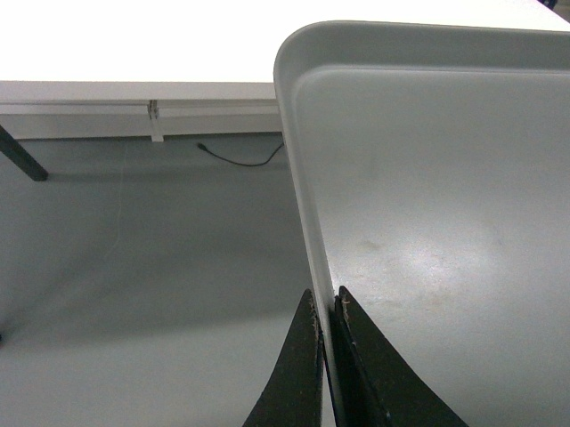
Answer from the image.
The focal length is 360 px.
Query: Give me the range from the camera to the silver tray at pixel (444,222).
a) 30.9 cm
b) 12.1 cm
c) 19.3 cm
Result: b)
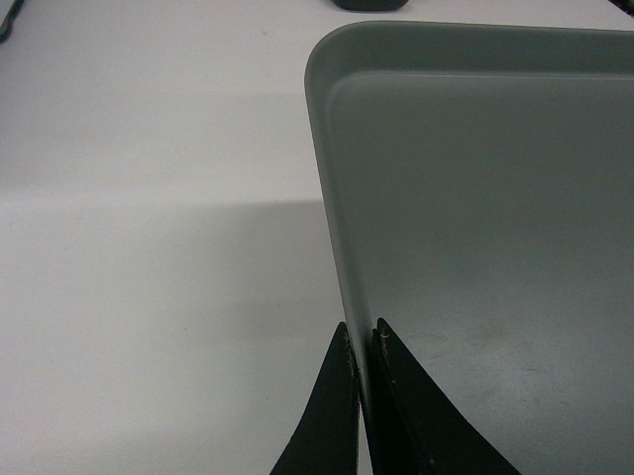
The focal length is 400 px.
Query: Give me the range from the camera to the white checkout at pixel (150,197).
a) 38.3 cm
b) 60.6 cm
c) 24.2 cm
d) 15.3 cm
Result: c)
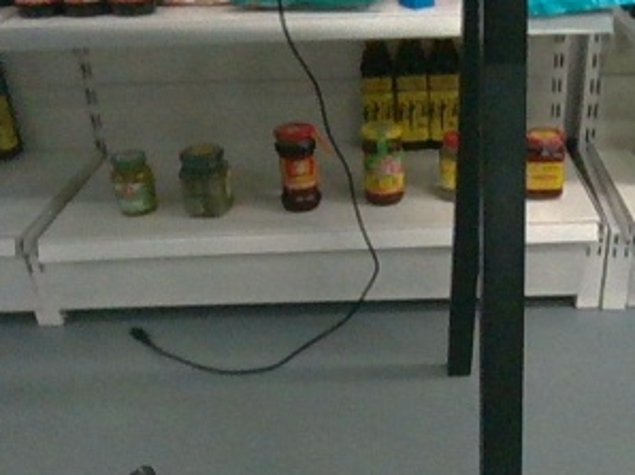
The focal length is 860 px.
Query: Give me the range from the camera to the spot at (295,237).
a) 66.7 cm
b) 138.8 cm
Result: b)
